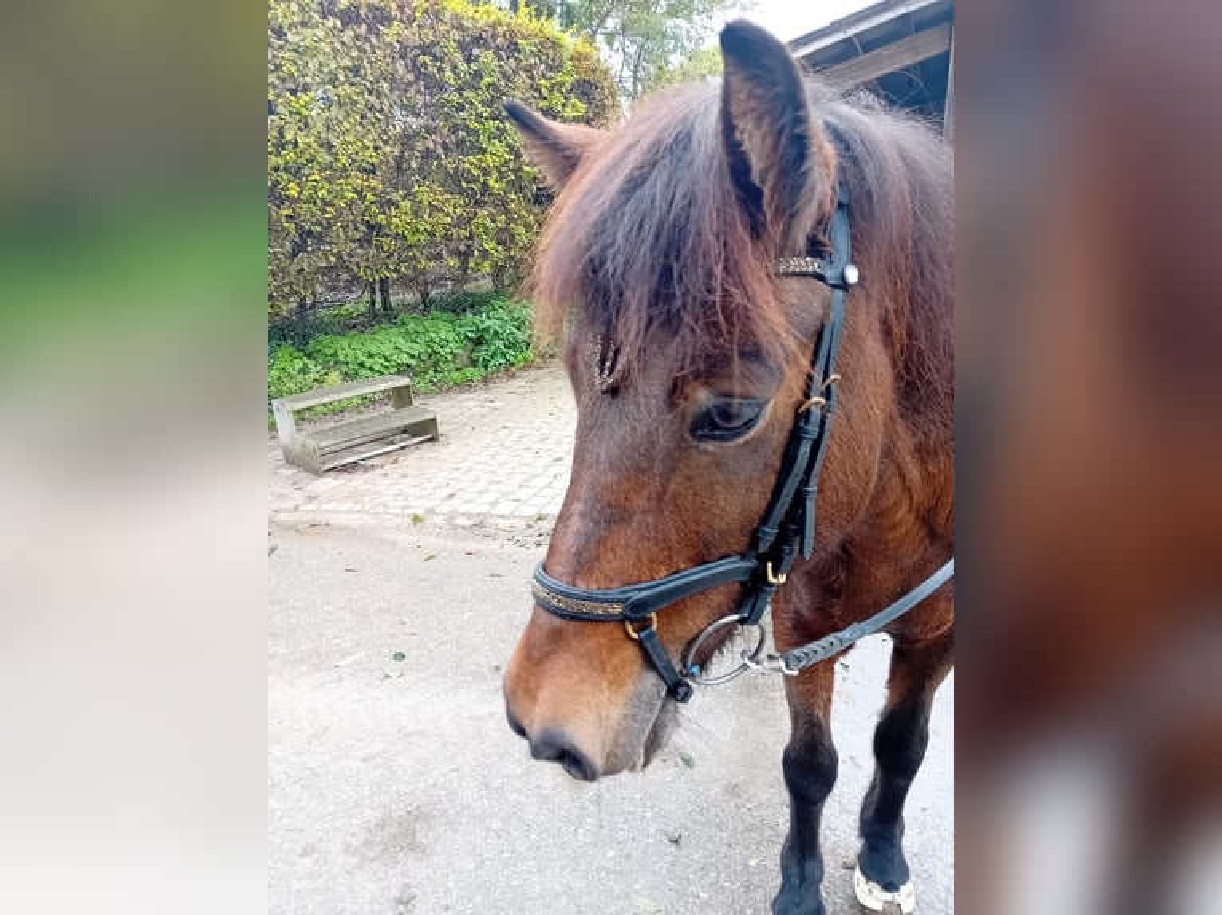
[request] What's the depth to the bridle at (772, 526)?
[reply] Estimated at 24.9 inches.
